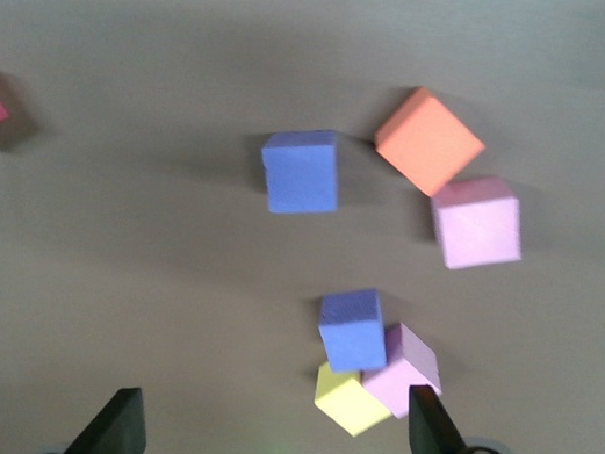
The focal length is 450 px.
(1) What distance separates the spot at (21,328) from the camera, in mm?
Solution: 580
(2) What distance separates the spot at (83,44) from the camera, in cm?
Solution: 41.6
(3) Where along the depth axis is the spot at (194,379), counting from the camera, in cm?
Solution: 57.9
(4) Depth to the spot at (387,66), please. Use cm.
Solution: 39.1
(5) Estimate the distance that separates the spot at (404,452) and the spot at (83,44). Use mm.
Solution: 603
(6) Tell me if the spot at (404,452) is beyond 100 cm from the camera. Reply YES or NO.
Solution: NO
